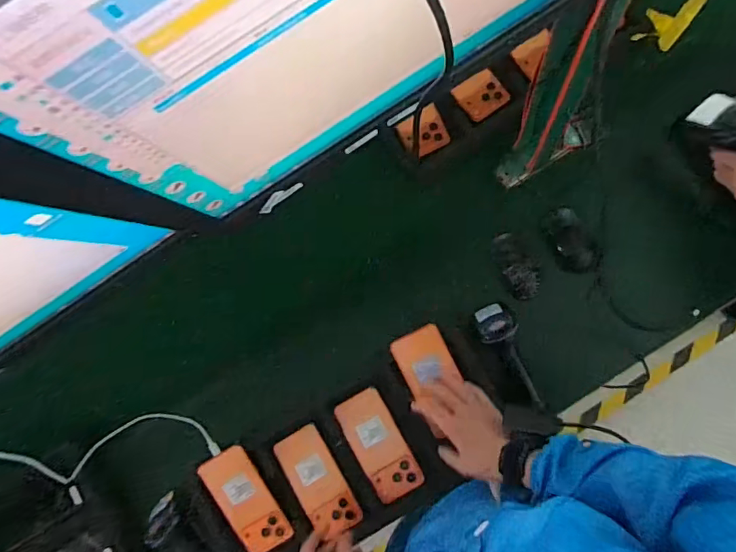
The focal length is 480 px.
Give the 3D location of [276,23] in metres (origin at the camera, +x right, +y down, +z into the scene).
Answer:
(-0.041, -0.115, 0.225)

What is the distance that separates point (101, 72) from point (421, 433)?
0.647 m

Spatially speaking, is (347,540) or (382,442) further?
(382,442)

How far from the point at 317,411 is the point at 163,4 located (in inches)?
25.76

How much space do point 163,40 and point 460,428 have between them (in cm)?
56.7

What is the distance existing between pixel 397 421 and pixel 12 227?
581 mm

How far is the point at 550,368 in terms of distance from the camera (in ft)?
2.357

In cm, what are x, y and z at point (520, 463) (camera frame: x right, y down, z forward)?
(18.2, 22.3, 55.7)

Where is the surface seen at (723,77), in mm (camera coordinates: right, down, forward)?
(559, -312, 707)

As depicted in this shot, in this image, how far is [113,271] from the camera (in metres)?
0.396

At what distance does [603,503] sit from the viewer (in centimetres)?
44.3

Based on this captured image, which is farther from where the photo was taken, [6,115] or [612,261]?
[612,261]

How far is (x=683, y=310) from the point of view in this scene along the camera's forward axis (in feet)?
2.309

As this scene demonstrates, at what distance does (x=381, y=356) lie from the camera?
0.762 meters

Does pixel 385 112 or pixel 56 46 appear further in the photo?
pixel 385 112

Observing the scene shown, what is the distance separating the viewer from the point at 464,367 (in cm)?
74.8

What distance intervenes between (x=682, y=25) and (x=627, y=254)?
399 millimetres

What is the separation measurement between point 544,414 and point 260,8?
0.651m

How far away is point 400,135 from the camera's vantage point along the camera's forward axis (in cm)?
82.5

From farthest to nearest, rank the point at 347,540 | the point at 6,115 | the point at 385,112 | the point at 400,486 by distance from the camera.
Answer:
1. the point at 400,486
2. the point at 347,540
3. the point at 385,112
4. the point at 6,115

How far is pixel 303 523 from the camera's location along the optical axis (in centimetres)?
73.6

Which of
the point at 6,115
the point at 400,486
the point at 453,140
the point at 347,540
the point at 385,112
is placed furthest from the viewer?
the point at 453,140

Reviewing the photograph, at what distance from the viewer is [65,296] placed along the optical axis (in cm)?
39.5
